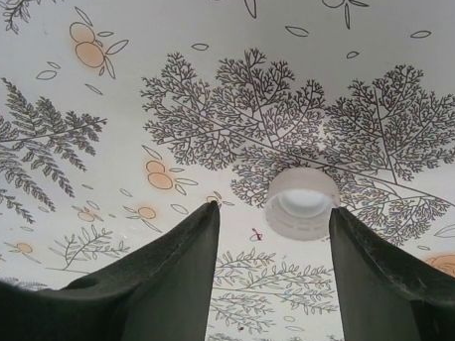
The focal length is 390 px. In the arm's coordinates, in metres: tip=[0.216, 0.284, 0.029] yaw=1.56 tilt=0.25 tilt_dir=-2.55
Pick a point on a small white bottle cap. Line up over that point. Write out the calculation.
Small white bottle cap: pixel (303, 196)
Where the gripper would land: (278, 190)
Error right in the picture: about 0.011 m
Error up in the picture: about -0.003 m
Picture right, in the arm's axes = (cos(yaw), sin(yaw)) = (cos(1.56), sin(1.56)) = (0.011, 1.000)
Picture up, in the arm's axes = (-sin(yaw), cos(yaw)) = (-1.000, 0.011)
Move = error right * picture right + error up * picture up = 0.011 * (0.011, 1.000) + (-0.003) * (-1.000, 0.011) = (0.003, 0.011) m
New position = tip + move = (0.216, 0.284) + (0.003, 0.011) = (0.219, 0.295) m
Length of the move = sqrt(0.003^2 + 0.011^2) = 0.011 m
Lined up before the move (within 0.02 m)? 0.011 < 0.02, so yes
